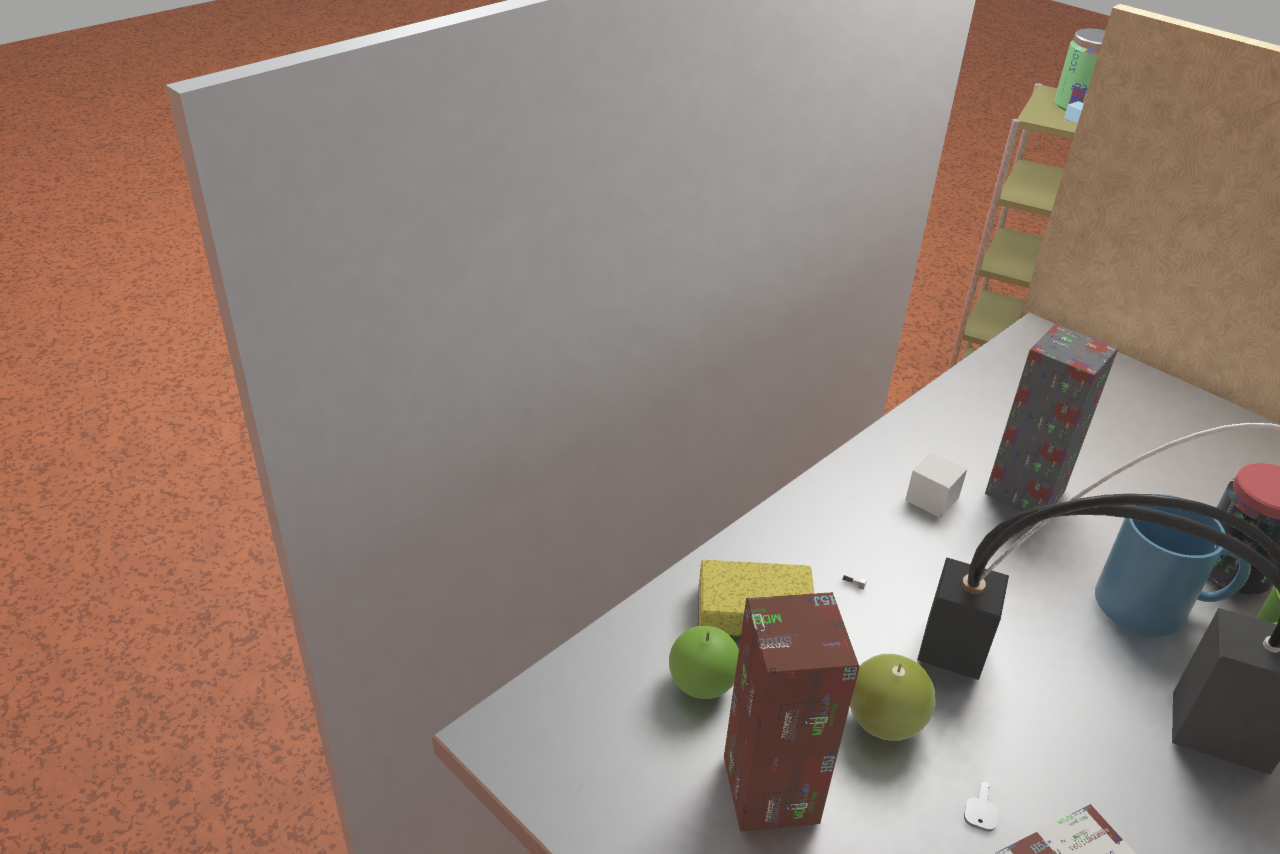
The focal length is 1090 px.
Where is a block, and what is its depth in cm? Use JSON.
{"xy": [935, 484], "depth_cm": 116.9}
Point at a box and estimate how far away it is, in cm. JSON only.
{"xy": [1049, 418], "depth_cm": 112.3}
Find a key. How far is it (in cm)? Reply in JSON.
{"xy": [981, 811], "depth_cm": 90.0}
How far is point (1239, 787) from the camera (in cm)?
93.2
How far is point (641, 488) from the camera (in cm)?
138.7
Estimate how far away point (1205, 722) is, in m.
0.936
